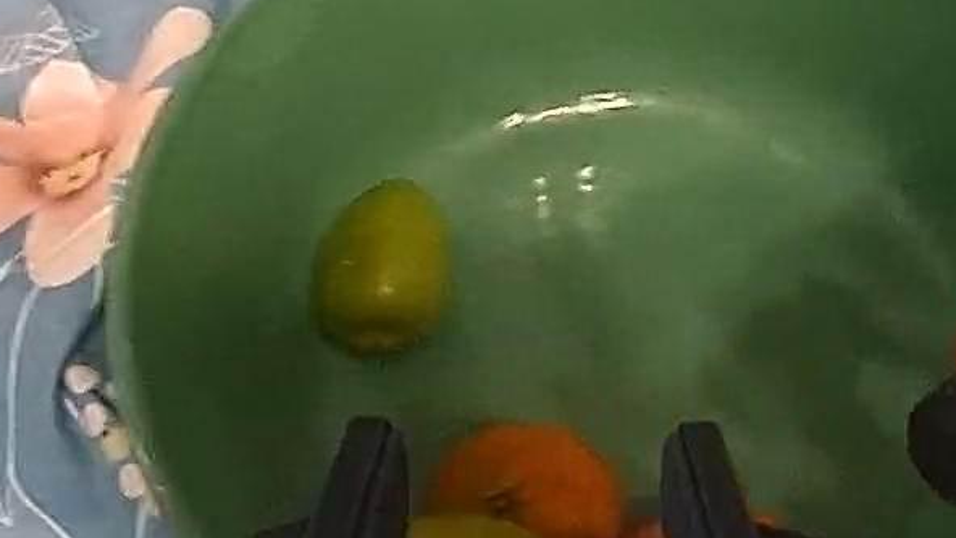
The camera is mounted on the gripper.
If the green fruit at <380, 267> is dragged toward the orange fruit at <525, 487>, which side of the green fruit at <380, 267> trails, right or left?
left
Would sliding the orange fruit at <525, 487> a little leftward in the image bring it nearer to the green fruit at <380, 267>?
yes
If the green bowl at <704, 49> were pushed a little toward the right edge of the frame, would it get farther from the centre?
yes
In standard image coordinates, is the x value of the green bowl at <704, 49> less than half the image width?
no
